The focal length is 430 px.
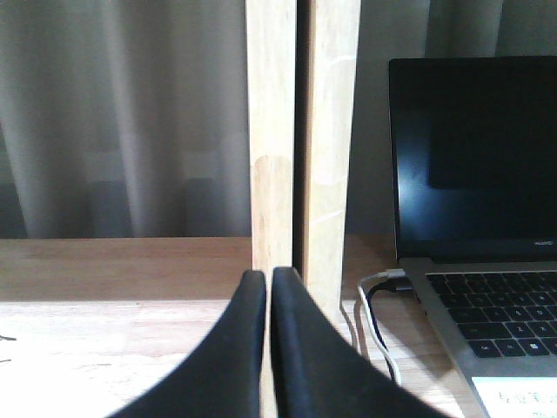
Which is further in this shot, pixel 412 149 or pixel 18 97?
pixel 18 97

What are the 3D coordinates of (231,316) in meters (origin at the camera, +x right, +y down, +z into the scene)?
(-0.007, 0.025, 0.086)

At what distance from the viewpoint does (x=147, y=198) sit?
1.912 feet

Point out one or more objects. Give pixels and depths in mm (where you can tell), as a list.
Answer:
- wooden uprights (271,131): 167 mm
- white cable (370,323)
- table (105,349): 358 mm

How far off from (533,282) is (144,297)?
373 mm

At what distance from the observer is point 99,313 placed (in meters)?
0.403

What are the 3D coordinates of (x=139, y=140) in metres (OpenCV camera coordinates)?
(-0.164, -0.066, 0.557)

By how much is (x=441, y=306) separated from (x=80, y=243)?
41.6cm

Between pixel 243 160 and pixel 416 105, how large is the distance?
0.760 feet

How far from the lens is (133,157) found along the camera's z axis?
564mm

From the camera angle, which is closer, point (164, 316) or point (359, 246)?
point (164, 316)

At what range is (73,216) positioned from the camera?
1.943ft

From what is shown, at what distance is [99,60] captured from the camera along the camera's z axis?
52.4 cm

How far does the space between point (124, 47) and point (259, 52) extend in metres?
0.418

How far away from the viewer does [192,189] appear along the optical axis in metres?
0.579

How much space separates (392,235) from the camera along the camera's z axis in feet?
1.714

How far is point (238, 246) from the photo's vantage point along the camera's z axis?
1.699ft
